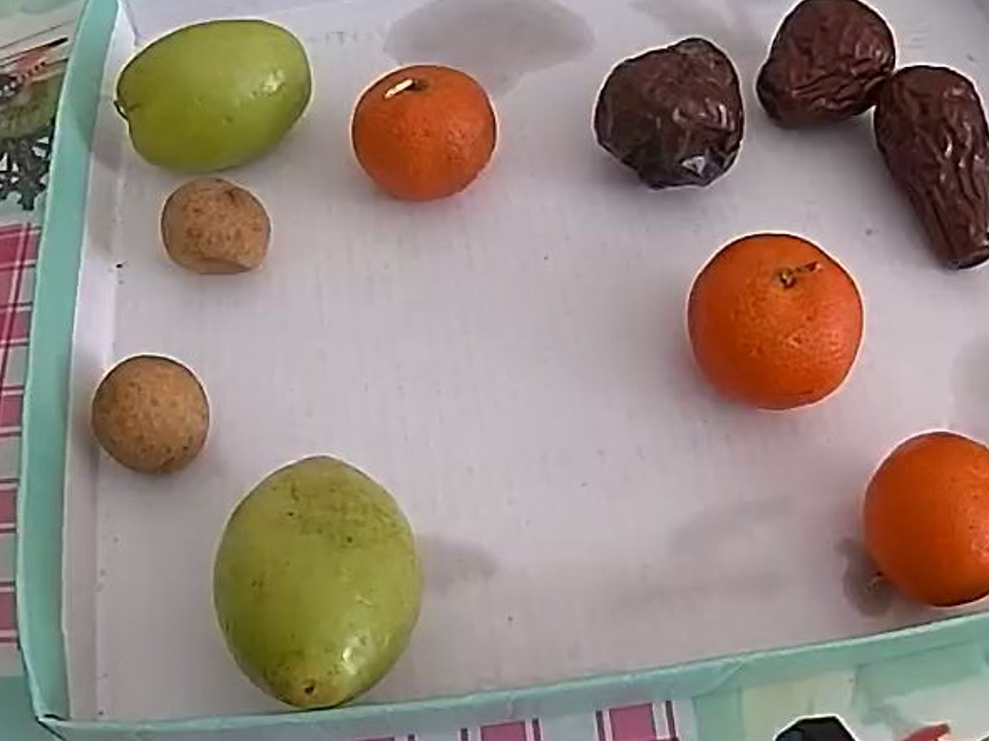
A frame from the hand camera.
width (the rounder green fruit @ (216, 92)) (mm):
48
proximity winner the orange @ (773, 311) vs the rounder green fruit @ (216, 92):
orange
